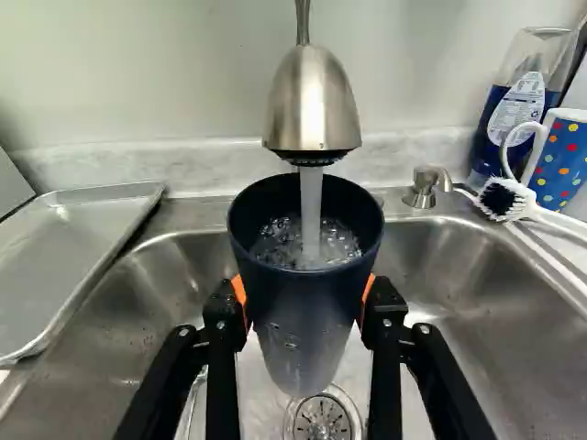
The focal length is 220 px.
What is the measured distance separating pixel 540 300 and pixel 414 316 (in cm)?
19.9

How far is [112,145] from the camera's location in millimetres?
387

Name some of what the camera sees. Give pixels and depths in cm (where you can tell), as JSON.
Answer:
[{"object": "metal tray", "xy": [68, 247], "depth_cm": 31.1}, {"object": "dotted mug", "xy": [560, 165]}, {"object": "dish brush", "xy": [504, 199], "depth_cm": 31.3}, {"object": "faucet", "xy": [314, 101], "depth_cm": 10.5}, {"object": "soap bottle", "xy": [518, 101], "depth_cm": 32.1}, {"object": "steel sink", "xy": [174, 275], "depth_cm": 35.0}]

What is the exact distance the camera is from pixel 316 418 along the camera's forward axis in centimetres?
32.5

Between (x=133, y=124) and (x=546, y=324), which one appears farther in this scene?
(x=133, y=124)

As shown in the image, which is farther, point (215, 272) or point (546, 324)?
point (215, 272)

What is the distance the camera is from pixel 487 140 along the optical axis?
14.59 inches

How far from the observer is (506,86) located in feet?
1.066

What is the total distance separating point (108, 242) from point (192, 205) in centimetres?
13.1

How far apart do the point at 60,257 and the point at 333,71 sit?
41.4cm

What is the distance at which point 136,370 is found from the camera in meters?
0.290

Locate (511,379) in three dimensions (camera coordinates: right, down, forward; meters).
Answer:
(0.287, 0.206, 0.289)

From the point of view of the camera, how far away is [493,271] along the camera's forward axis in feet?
1.040

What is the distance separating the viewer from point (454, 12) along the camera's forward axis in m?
0.315

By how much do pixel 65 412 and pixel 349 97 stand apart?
0.364m

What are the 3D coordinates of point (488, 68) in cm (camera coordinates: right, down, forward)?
(31.8, -27.3, 36.2)

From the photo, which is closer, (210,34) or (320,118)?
(320,118)

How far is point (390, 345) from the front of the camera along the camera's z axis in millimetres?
111
